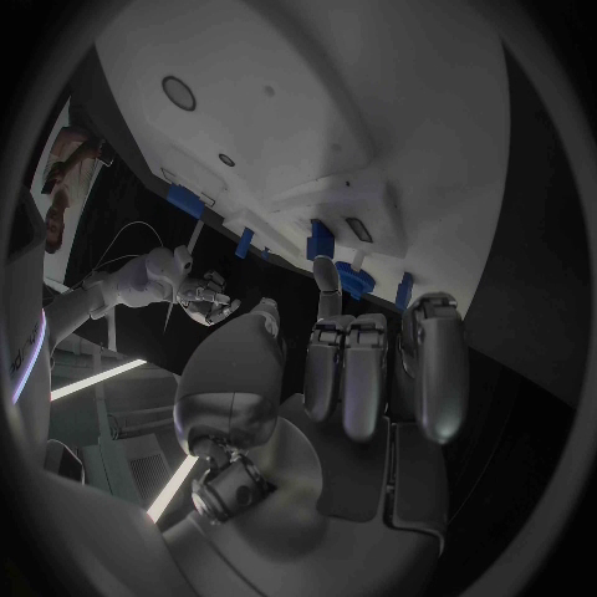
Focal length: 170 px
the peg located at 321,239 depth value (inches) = 5.0
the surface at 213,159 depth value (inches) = 4.0
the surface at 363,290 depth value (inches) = 8.8
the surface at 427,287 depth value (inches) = 5.2
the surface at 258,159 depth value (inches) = 3.3
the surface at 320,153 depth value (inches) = 2.4
